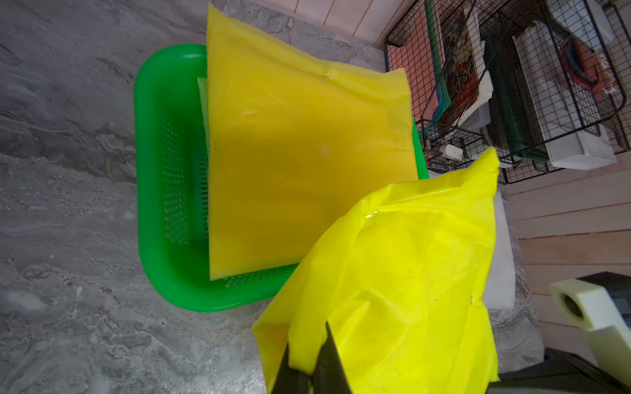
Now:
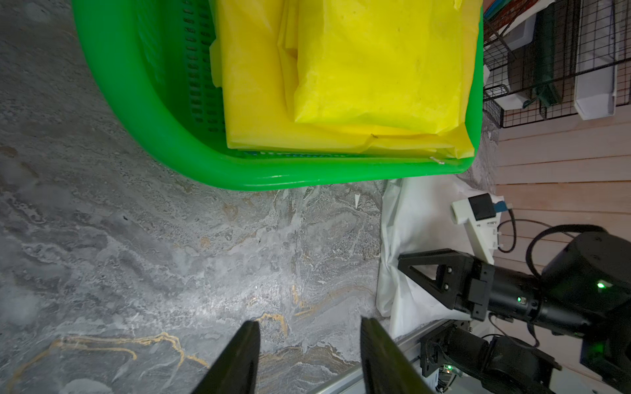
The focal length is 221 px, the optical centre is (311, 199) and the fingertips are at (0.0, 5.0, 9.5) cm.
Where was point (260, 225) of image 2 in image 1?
[254, 318]
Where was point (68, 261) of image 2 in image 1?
[129, 356]
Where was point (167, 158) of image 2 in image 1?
[172, 298]
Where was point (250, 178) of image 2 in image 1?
[222, 303]
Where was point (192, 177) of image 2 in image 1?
[186, 307]
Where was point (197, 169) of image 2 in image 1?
[190, 304]
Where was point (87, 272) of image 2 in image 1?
[138, 362]
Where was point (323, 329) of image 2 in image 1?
out of view
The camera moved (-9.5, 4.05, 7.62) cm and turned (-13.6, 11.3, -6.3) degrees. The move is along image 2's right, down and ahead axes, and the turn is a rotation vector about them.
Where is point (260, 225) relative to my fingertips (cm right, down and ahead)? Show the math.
Match in image 1: (254, 318)
Lens distortion: small
Corrected for the turn = (254, 318) rotated by (13.6, -11.3, 6.3) degrees = (202, 254)
Disparity in x = 202 - 260 = -58 px
Pixels from centre = 202 - 311 = -109 px
Depth = (focal length * move right - pixels from centre * move ahead) / disparity = (221 * (-9.5) - (-109) * 7.62) / (-58) = (-2099.5 - (-830.58)) / (-58) = -1268.92 / (-58) = 21.9 cm
Right of the camera = (x - centre x) * depth / focal length = (260 - 311) * 21.9 / 221 = -5.1 cm
Down from the camera = (y - centre y) * depth / focal length = (225 - 199) * 21.9 / 221 = 2.6 cm
Offset = (right, down, depth) - fingertips = (-5.1, 2.6, 21.9) - (0.0, 5.0, 9.5) = (-5.1, -2.4, 12.4) cm
Between the fingers? no
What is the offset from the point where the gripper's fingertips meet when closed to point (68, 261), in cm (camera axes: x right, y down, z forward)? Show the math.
Match in image 1: (129, 356)
Lens distortion: small, but non-square pixels can throw off triangulation
Depth: about 14.9 cm
Right of the camera: about -16.4 cm
Down from the camera: about 4.0 cm
Offset = (right, down, depth) - fingertips = (-16.4, 4.0, 14.9) - (0.0, 5.0, 9.5) = (-16.4, -1.0, 5.4) cm
Between the fingers? no
